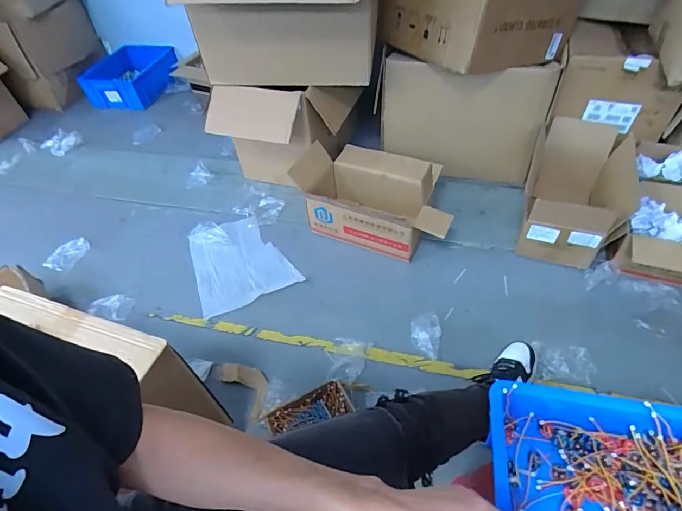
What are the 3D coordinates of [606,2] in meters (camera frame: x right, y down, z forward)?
(0.843, -0.805, 1.259)

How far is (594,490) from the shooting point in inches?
18.15

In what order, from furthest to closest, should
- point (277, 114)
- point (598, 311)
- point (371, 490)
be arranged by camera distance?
1. point (277, 114)
2. point (598, 311)
3. point (371, 490)

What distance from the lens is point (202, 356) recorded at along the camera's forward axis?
115.0 centimetres

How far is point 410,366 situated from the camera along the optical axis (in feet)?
3.526

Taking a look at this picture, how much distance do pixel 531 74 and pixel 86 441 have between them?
137.2 cm

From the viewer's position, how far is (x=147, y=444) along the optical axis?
13.35 inches

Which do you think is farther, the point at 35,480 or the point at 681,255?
the point at 681,255

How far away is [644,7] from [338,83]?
94.4cm

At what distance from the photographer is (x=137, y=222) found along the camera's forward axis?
1.594 meters

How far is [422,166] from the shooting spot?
1.262 m

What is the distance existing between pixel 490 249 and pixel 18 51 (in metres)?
2.282

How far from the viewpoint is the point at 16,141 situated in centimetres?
182.3

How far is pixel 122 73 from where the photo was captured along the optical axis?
214.4 centimetres

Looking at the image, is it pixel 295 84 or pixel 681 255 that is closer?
pixel 681 255

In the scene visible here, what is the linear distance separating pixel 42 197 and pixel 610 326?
2.224m

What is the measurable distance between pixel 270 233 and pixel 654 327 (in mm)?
1192

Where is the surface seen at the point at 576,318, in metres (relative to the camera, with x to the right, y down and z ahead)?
(0.701, 0.186, 1.178)

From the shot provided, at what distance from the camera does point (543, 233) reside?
3.851 ft

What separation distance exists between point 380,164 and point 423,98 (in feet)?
0.827

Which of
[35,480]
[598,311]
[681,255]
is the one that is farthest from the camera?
[598,311]

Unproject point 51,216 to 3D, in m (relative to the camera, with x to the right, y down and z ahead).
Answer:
(-1.259, -0.171, 1.725)

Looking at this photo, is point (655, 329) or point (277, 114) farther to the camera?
point (277, 114)
